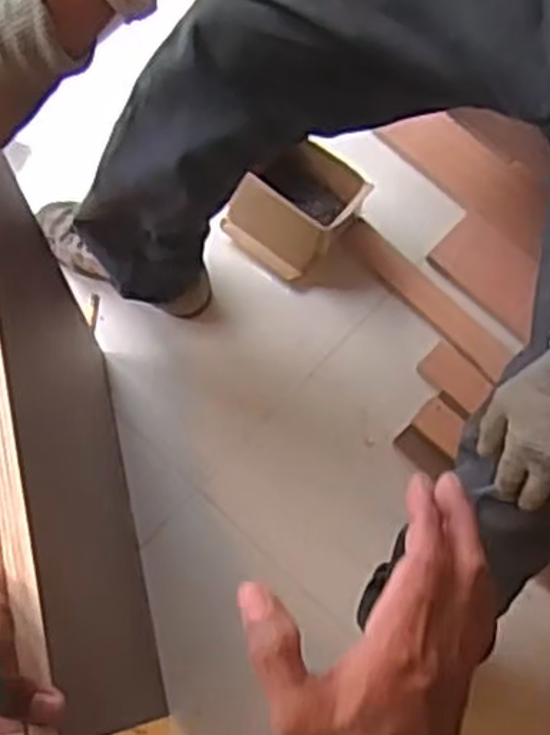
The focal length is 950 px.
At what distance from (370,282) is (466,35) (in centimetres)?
50.5

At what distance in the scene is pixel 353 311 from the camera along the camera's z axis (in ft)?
4.37

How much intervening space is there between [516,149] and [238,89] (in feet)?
1.39

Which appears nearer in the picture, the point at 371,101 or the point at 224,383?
the point at 371,101

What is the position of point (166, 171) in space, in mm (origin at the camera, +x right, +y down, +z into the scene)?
(-113, -203, 1011)

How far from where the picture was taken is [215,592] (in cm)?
122.4

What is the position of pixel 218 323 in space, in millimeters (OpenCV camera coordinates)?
(-79, -60, 1332)

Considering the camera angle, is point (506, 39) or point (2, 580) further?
point (506, 39)

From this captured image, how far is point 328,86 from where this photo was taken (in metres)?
0.93

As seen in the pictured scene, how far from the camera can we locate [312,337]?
1.32 meters

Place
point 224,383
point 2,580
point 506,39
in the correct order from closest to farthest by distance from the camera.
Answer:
point 2,580 → point 506,39 → point 224,383

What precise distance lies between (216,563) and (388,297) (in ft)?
1.43

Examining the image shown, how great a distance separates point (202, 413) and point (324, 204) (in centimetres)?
34.1

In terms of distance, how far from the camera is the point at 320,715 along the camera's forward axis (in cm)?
44.6

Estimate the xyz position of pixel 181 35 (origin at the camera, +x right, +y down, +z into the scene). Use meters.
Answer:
(-0.090, -0.317, 0.939)

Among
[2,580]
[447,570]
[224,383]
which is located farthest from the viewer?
[224,383]

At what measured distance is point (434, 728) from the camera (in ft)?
1.50

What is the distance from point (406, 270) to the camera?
4.409 feet

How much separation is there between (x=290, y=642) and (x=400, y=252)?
95.9 centimetres

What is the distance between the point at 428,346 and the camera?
50.66 inches

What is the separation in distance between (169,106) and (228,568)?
1.899ft

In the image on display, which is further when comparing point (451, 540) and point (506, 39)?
point (506, 39)

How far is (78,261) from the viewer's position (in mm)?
1287
